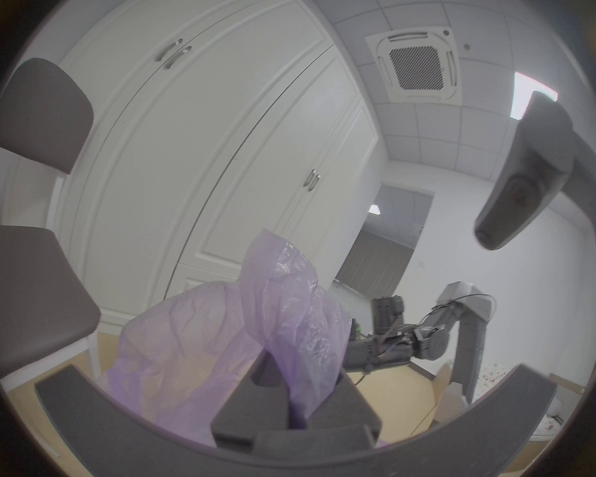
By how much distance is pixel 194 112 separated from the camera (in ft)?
1.26

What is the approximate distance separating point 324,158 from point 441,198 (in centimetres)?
227.8

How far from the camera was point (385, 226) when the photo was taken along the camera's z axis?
18.030ft

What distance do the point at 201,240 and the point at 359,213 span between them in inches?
93.52

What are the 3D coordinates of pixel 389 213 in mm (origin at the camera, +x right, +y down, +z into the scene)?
(2769, -744, 4546)

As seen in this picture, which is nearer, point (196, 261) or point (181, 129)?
point (181, 129)

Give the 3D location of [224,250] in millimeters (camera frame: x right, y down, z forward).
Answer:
(-306, 48, 651)

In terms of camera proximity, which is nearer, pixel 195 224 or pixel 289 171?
pixel 195 224

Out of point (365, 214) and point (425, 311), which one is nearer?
point (425, 311)

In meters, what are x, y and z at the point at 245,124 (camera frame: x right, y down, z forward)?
(-0.192, -0.420, 0.510)

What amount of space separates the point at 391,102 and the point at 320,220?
2.03 m

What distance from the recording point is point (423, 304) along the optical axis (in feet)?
5.68

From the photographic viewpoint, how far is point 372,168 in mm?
2283

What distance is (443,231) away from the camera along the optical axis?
1815 millimetres

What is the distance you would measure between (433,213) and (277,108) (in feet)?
8.18

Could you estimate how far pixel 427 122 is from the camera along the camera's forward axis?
1.49 metres

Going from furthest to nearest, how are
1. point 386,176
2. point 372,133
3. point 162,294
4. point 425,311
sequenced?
1. point 386,176
2. point 425,311
3. point 372,133
4. point 162,294

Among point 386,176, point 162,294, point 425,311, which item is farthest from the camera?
point 386,176

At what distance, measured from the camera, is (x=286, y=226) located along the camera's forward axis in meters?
0.84

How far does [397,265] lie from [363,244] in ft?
5.24

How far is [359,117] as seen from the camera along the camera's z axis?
0.89 meters

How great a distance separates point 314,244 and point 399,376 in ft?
5.70

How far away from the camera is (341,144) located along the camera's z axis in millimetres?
881
